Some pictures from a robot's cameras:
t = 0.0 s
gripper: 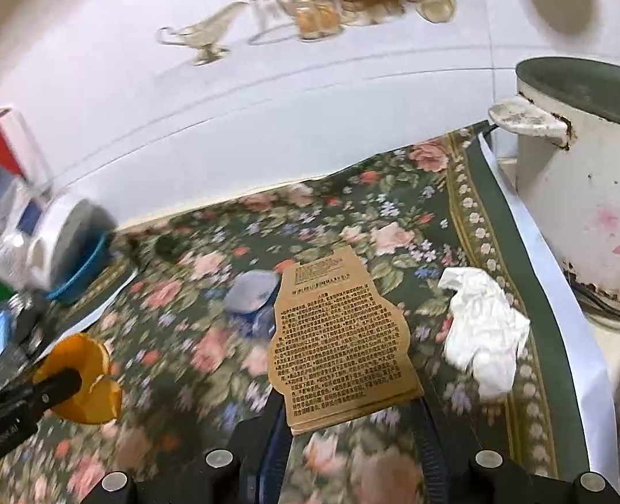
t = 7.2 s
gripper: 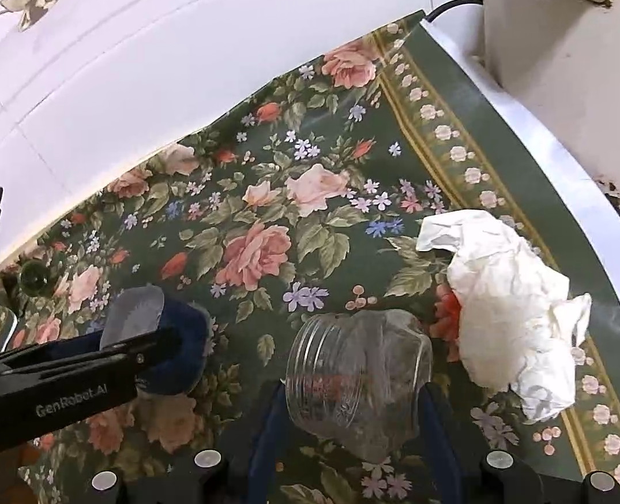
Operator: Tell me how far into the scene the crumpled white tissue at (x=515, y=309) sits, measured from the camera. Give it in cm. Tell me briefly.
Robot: Roughly 13.7 cm.
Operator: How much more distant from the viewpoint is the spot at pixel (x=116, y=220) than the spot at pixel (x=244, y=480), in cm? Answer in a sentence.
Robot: The gap is 29.5 cm.
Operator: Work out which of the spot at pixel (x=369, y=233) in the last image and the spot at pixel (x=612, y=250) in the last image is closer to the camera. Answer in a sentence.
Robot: The spot at pixel (x=612, y=250) in the last image is nearer.
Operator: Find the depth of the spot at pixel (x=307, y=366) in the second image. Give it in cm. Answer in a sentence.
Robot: Its depth is about 12.5 cm.
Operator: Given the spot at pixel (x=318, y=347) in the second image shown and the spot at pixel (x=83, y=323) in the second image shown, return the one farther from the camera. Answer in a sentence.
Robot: The spot at pixel (x=83, y=323) in the second image shown is the more distant one.
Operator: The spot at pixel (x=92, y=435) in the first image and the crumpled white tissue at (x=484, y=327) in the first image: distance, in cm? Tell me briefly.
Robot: Straight line: 42.4 cm.
